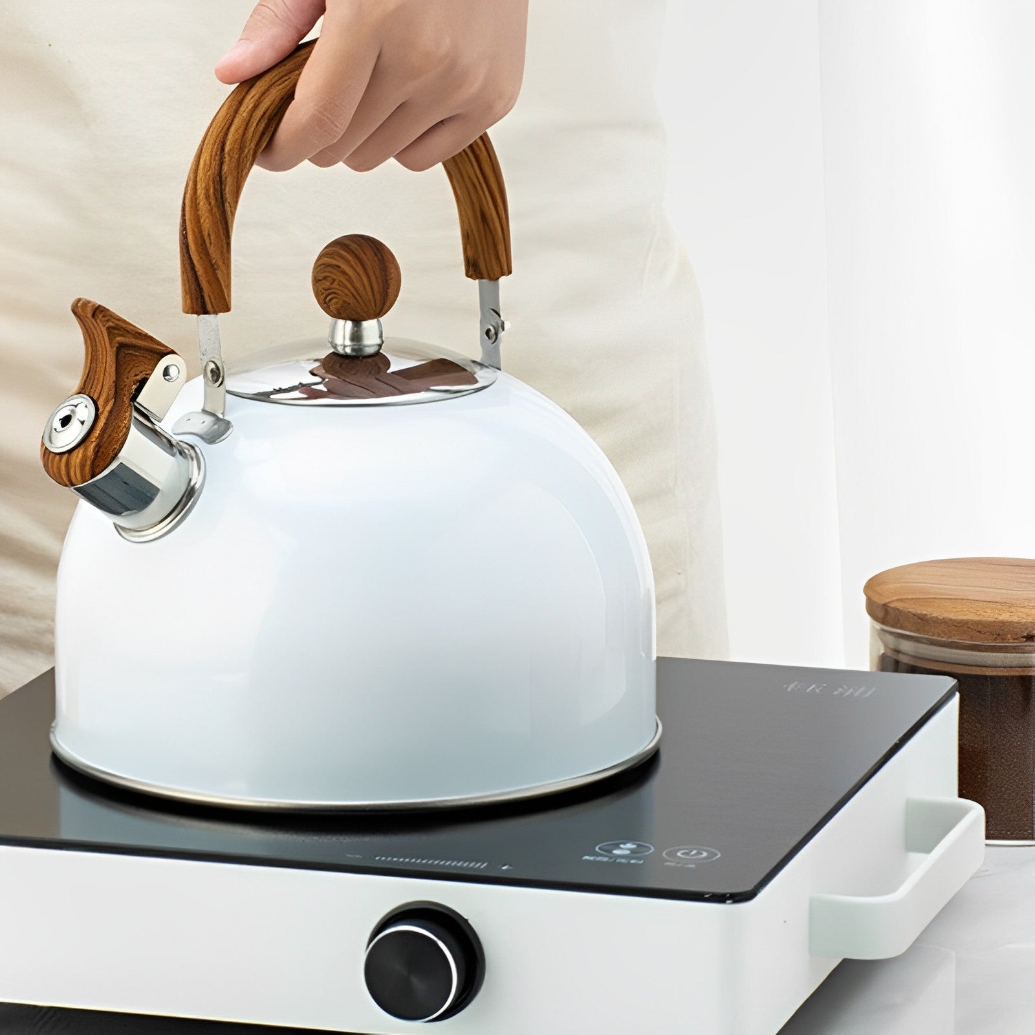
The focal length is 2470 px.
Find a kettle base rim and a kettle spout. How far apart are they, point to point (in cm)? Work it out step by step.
Kettle base rim: pixel (352, 807), depth ≈ 81.1 cm
Kettle spout: pixel (123, 429), depth ≈ 80.8 cm
Gap across the image ≈ 14.5 cm
Depth gap = 81.1 - 80.8 = 0.3 cm
Total distance = √(gap across the image² + depth gap²) = √(14.5² + 0.3²) = 14.5 cm
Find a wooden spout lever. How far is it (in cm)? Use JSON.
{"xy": [112, 389], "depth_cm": 81.0}
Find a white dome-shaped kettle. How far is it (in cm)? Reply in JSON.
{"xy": [341, 543], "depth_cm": 81.5}
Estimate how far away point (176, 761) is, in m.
0.83
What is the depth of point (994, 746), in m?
1.01
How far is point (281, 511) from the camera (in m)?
0.82
